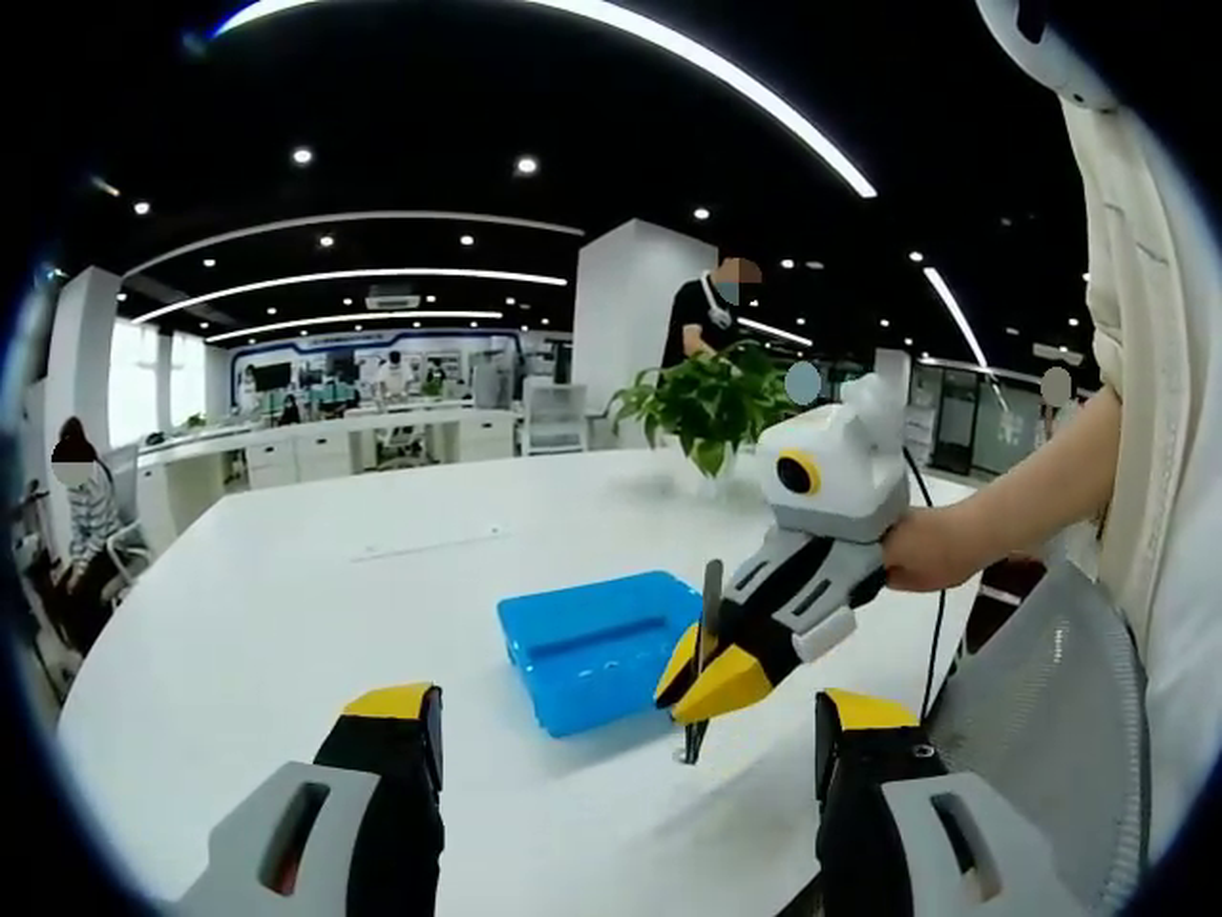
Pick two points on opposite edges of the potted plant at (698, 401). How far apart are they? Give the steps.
Actual size ≈ 20.9 cm
Edge pixels: (673, 368), (736, 449)
Size in the image = sqrt((736 - 673)^2 + (449 - 368)^2) = 103 px
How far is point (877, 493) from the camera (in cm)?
17.1
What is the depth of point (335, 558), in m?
0.452
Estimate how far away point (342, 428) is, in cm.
206.5
